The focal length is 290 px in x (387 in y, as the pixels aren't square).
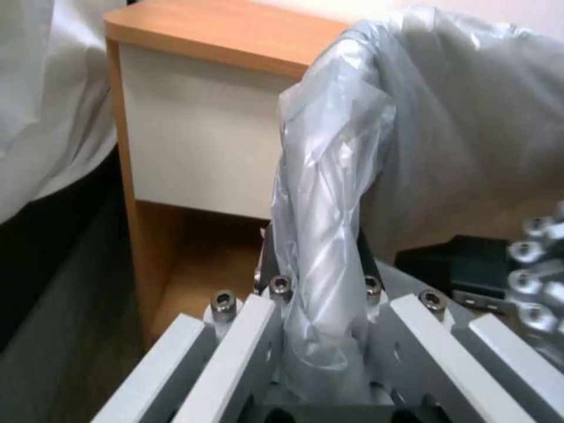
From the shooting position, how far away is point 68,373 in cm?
47.7

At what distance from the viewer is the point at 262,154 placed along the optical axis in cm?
34.3

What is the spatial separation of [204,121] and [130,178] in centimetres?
11.8

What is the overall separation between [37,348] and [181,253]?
26.4 centimetres

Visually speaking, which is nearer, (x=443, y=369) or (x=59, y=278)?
(x=443, y=369)

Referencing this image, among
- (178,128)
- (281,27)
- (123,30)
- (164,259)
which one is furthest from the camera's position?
(164,259)

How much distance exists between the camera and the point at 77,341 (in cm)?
50.7

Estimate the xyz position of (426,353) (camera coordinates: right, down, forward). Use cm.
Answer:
(3.6, 2.7, 7.1)

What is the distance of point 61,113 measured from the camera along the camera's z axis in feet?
1.011

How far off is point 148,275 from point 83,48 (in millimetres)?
252

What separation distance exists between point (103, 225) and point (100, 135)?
0.240m

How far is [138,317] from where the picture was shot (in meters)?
0.563

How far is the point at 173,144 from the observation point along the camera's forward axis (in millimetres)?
335

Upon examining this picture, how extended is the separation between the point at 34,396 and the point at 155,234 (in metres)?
0.234

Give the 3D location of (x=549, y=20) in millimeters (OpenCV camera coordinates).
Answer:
(551, -294, 585)

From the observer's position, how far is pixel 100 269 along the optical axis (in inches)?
22.47

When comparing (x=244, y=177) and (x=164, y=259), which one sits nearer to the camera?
(x=244, y=177)

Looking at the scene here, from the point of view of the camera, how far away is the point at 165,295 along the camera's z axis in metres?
0.539

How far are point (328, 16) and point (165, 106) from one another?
39.5 cm

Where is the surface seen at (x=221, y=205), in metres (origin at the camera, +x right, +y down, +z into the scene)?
(-0.080, -0.005, 0.373)

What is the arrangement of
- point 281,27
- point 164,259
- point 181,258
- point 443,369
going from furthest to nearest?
point 181,258
point 164,259
point 281,27
point 443,369

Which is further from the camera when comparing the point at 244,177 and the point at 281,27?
the point at 281,27

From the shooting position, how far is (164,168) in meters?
0.350
